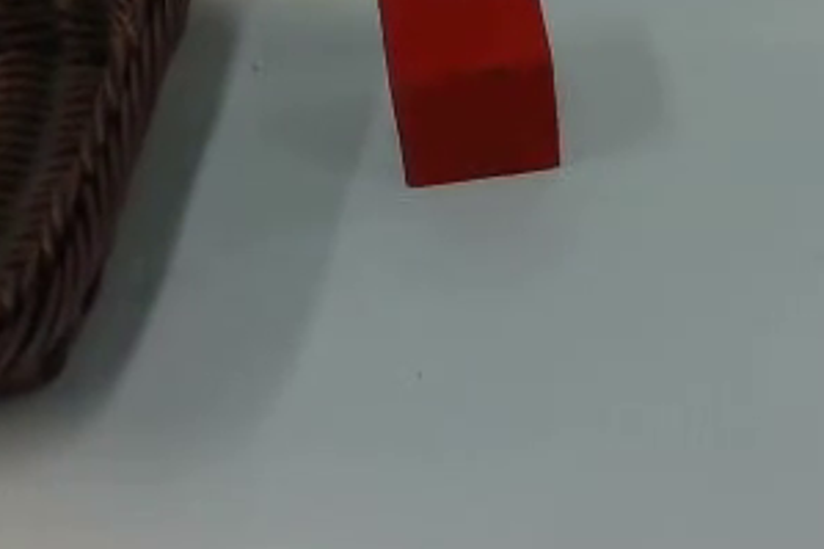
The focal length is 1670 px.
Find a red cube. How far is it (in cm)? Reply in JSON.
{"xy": [469, 67], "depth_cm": 47.7}
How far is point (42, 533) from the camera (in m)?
0.445
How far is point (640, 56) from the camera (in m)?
0.548
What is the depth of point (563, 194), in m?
0.511
